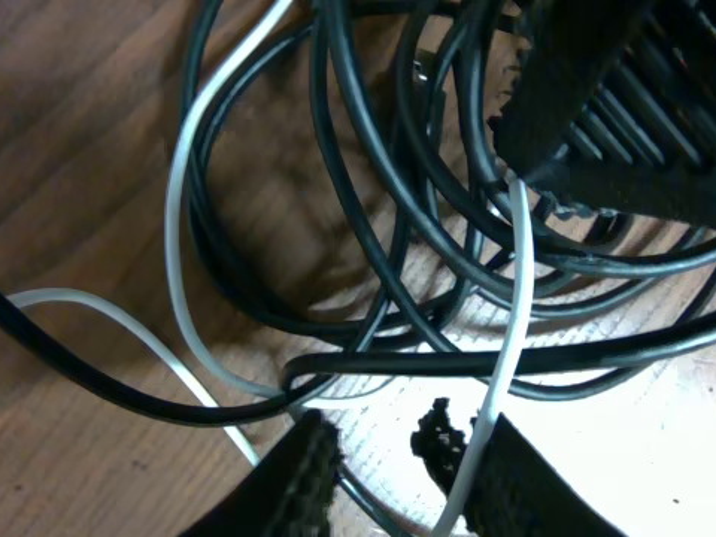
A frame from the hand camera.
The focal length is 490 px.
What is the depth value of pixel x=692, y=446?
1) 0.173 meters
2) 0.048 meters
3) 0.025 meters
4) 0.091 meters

1)

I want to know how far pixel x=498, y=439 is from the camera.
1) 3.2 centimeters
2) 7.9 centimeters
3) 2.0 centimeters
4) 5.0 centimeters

2)

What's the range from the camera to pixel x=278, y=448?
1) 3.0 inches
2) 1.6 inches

1)

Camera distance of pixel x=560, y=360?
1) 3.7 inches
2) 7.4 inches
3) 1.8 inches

1)

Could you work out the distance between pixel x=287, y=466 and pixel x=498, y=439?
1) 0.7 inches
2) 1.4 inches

2)

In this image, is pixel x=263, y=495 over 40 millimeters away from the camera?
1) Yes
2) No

1)

